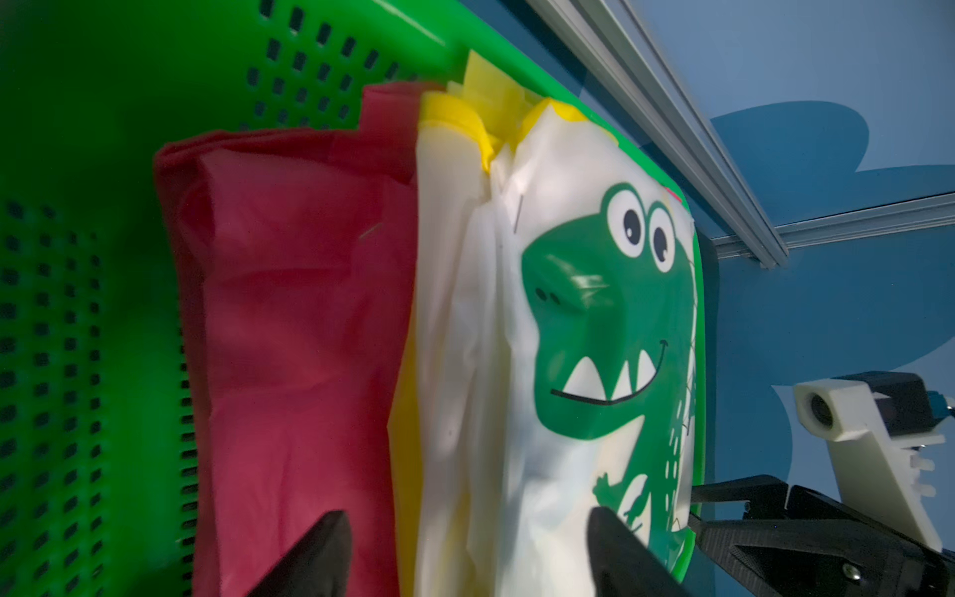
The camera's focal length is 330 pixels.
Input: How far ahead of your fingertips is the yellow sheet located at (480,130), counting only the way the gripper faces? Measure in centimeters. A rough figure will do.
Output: 5
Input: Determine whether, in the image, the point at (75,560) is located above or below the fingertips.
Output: below
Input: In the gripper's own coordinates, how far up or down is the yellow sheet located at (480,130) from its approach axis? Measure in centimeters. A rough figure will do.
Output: up: 9
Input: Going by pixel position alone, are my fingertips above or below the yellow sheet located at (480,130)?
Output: below
